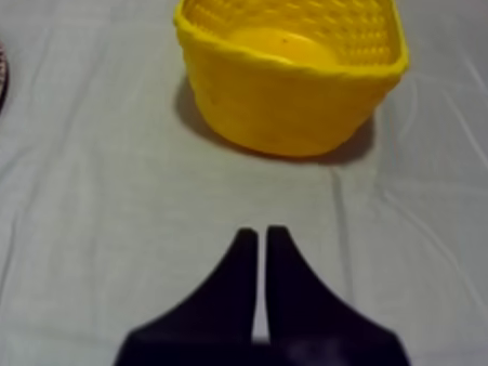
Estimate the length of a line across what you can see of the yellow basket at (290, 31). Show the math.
Physical size ≈ 16.4 cm
Edges: (184, 57), (407, 57)
Size in pixels = 407 − 184 = 223 px
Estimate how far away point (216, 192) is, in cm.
31.6
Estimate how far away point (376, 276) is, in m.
0.296
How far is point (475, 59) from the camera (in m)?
0.557
